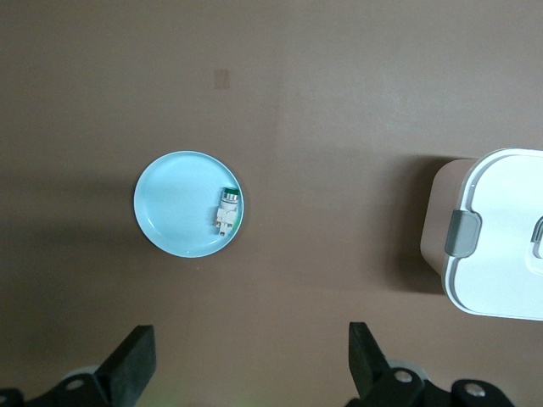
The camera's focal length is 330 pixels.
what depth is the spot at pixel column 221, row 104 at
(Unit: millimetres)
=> It's about 542 millimeters away.
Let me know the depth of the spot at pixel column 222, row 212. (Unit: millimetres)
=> Its depth is about 544 millimeters.
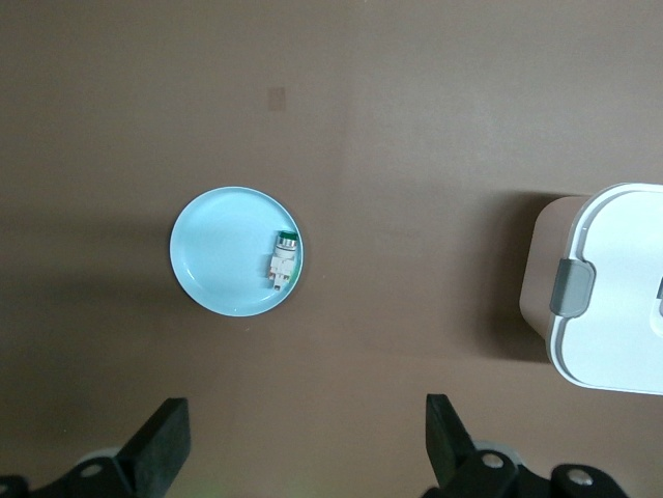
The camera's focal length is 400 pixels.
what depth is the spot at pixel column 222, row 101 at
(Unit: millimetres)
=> It's about 535 millimeters away.
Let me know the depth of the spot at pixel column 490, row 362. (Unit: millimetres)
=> Its depth is about 619 millimeters.
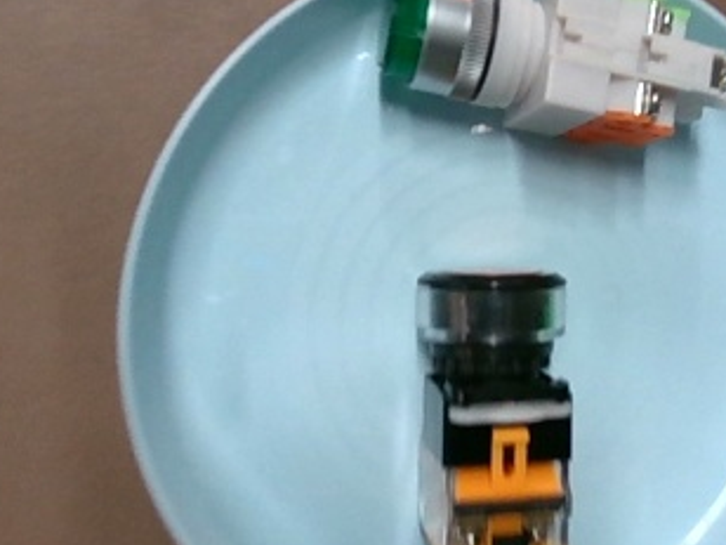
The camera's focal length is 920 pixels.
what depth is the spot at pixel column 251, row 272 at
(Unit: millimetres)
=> It's about 223 millimeters away.
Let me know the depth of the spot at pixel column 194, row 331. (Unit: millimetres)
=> Its depth is about 221 millimeters.
